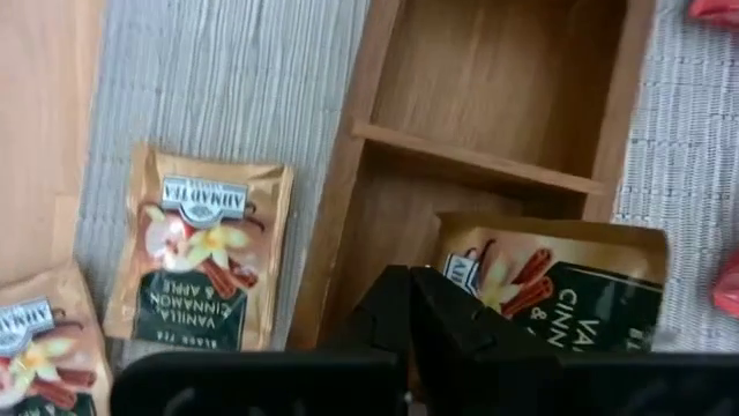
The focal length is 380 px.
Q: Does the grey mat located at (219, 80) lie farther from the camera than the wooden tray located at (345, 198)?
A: Yes.
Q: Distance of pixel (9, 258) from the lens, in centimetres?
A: 15.4
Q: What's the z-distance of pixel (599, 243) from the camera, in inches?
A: 3.4
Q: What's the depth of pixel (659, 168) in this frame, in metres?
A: 0.151
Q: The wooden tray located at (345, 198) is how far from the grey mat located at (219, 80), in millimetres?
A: 91
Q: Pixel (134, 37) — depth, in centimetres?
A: 15.7
